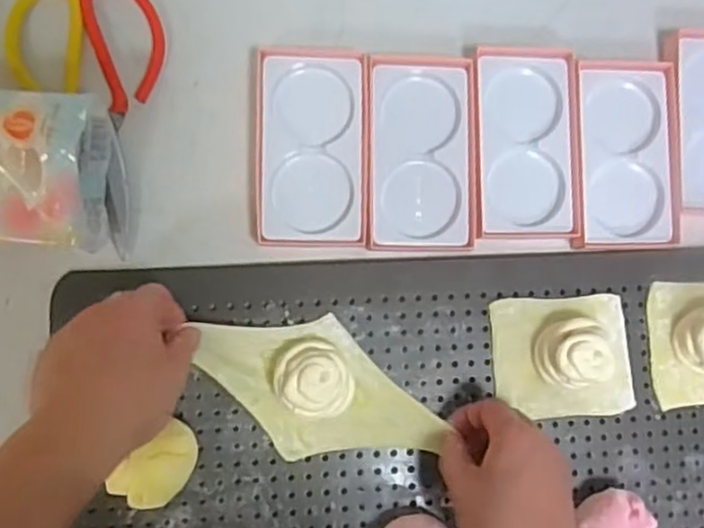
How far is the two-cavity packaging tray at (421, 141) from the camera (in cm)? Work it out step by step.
Endpoints: (420, 57), (420, 249)
Physical size ≈ 15.0 cm
Size in the image = 249 - 57 = 192 px
Focal length ≈ 710 px
Distance = focal length * physical size / size in the image = 710 * 15.0 / 192 = 55.5 cm
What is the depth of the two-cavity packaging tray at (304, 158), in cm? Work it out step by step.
Endpoints: (310, 50), (310, 245)
Physical size ≈ 15.0 cm
Size in the image = 245 - 50 = 195 px
Distance = focal length * physical size / size in the image = 710 * 15.0 / 195 = 54.6 cm
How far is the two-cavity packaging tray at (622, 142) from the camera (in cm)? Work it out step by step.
Endpoints: (626, 61), (631, 247)
Physical size ≈ 15.1 cm
Size in the image = sqrt((631 - 626)^2 + (247 - 61)^2) = 186 px
Distance = focal length * physical size / size in the image = 710 * 15.1 / 186 = 57.6 cm
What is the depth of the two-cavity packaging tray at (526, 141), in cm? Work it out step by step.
Endpoints: (524, 48), (530, 236)
Physical size ≈ 15.0 cm
Size in the image = sqrt((530 - 524)^2 + (236 - 48)^2) = 188 px
Distance = focal length * physical size / size in the image = 710 * 15.0 / 188 = 56.6 cm
